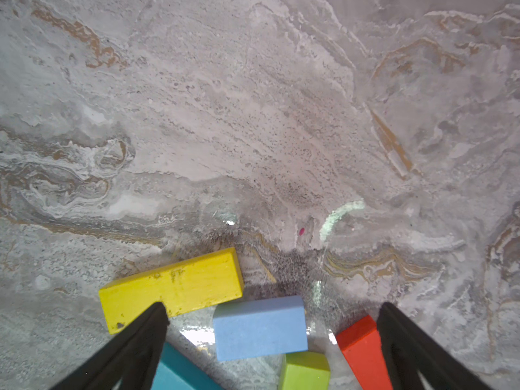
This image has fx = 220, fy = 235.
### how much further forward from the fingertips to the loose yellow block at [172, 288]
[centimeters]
3.7 centimeters forward.

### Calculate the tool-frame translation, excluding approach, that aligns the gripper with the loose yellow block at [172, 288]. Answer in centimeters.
You'd move 6.4 centimeters left and 2.8 centimeters down.

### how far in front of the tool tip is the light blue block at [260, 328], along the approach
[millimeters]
The light blue block at [260, 328]: 28 millimeters.

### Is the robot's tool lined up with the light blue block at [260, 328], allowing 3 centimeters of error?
No.

